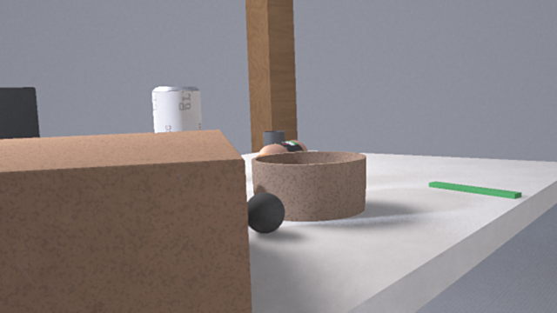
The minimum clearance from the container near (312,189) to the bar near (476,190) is 128 mm.
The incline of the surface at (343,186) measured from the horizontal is 88°.
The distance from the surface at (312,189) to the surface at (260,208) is 67 mm.
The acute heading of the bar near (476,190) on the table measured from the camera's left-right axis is 54°.
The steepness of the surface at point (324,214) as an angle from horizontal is 84°.
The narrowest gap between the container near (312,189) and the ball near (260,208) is 25 mm.
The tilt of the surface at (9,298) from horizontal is 90°.
